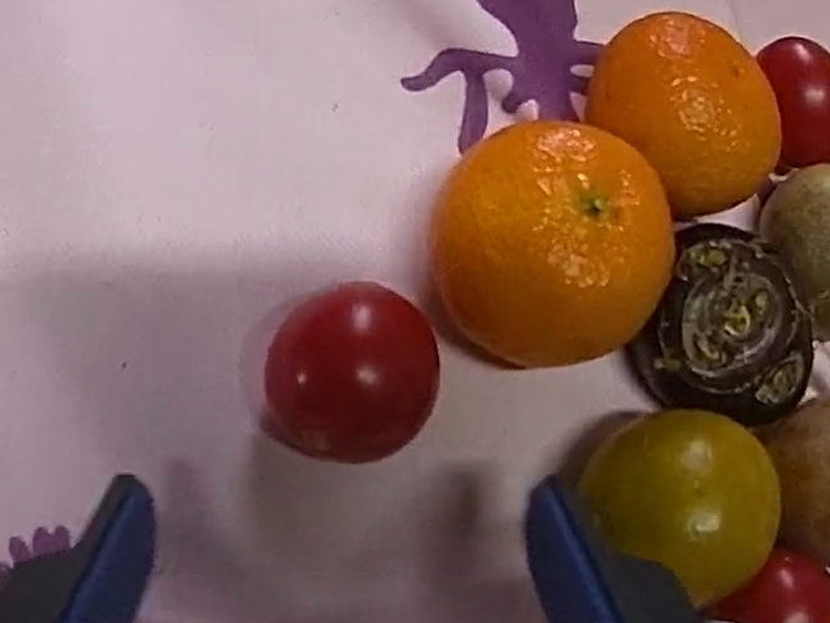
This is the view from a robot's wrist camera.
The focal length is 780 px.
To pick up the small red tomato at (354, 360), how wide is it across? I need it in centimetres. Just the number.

3.0

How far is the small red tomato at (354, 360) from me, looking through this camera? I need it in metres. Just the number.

0.128

